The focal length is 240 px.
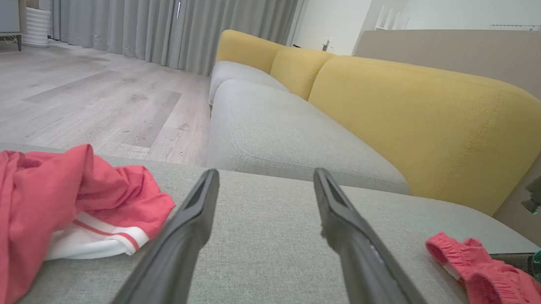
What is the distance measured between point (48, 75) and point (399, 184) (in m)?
2.219

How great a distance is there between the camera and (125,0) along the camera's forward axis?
9.279 feet

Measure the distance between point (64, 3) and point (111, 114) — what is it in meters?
2.537

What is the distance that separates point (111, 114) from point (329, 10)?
6.757 ft

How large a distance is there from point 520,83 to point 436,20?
0.907 meters

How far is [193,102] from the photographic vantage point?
1981 millimetres

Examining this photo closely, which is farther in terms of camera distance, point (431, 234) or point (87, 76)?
point (87, 76)

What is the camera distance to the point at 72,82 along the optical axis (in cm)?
162.2

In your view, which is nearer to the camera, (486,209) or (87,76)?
(486,209)

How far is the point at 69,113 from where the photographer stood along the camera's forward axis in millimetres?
1195

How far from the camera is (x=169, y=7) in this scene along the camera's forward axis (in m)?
2.964

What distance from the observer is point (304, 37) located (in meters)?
2.791

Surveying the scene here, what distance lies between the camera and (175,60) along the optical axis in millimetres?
3208

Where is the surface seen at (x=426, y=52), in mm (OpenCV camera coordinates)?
(772, -495, 1193)

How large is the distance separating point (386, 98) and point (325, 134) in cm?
35.4

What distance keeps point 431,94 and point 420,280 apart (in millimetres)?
704

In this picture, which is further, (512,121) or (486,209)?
(486,209)

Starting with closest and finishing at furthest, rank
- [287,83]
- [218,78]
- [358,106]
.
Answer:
[358,106] < [218,78] < [287,83]

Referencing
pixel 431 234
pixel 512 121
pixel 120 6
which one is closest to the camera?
pixel 431 234

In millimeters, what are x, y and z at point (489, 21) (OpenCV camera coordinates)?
(1092, -651, 1174)

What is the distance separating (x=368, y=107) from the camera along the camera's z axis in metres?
1.036

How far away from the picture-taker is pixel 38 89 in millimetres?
1335

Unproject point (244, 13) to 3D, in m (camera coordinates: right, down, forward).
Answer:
(-0.342, -1.827, 3.179)
